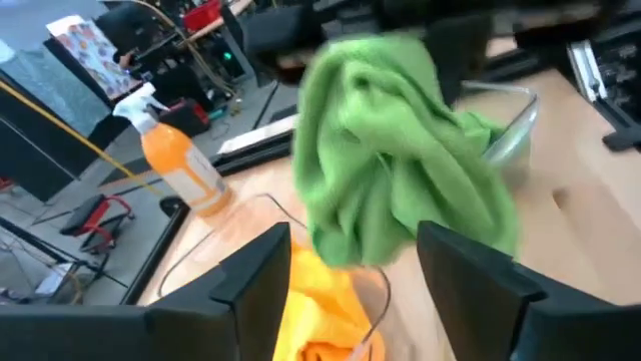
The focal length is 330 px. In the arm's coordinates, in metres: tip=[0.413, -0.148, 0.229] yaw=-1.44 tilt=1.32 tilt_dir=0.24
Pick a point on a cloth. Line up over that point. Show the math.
Cloth: at (402, 171)
Spot straight below the gripper: below the image
Gap right in the image ≈ 0.023 m
Gap up in the image ≈ 0.026 m
Image right, in the arm's axes = (cos(yaw), sin(yaw)) = (cos(-1.44), sin(-1.44)) = (0.130, -0.991)
Image up, in the arm's axes = (-sin(yaw), cos(yaw)) = (0.991, 0.130)
Move = gap right · image right + gap up · image up = 0.023 · (0.130, -0.991) + 0.026 · (0.991, 0.130) = (0.029, -0.019) m
New position = tip + move = (0.413, -0.148) + (0.029, -0.019) = (0.442, -0.167) m
Length of the move = √(0.029² + (-0.019)²) = 0.035 m
Already lined up (within 0.02 m)? 0.035 ≥ 0.02, so no
